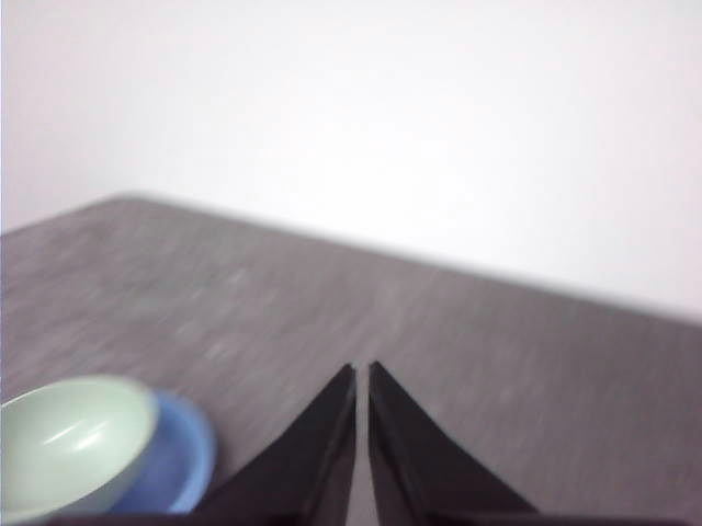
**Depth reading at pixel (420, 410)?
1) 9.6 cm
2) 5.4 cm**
1)

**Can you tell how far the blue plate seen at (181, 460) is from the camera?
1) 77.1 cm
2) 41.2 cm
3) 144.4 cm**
2)

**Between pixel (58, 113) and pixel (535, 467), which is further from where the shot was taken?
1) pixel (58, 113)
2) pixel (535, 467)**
1)

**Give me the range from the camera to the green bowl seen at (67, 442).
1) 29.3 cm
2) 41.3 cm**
2)

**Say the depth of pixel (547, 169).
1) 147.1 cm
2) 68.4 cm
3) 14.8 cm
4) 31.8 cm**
2)

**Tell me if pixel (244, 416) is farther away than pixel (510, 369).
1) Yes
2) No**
2)

